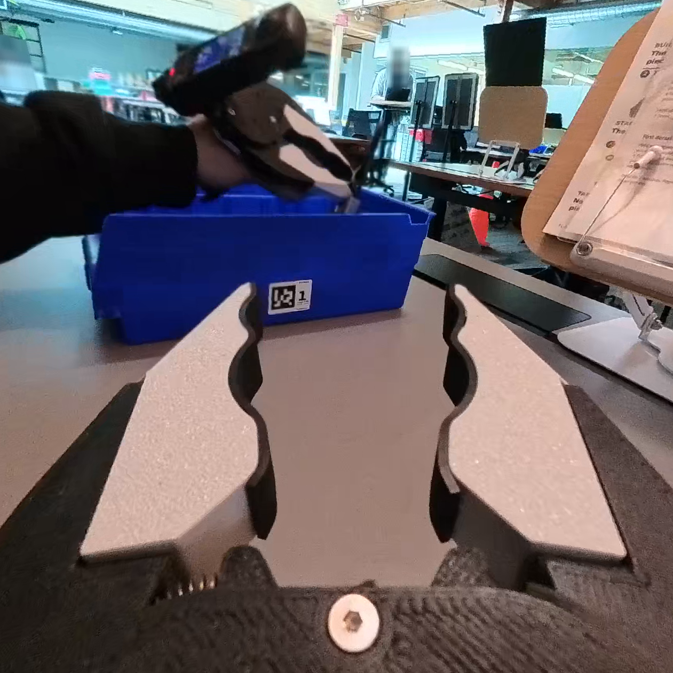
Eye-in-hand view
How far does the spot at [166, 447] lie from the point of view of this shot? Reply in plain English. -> It's 0.078m away.
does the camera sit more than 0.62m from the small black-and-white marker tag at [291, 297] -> No
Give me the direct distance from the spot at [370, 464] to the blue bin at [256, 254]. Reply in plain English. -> Close to 0.186m.
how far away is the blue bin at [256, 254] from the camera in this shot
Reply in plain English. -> It's roughly 0.341m from the lens.
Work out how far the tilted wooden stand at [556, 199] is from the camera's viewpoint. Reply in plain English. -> Maybe 0.359m.
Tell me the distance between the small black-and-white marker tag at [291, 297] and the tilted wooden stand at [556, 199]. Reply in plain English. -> Around 0.245m, point to point.
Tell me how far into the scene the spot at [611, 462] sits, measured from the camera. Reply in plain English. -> That's 0.072m.
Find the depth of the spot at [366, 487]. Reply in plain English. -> 0.231m or so.
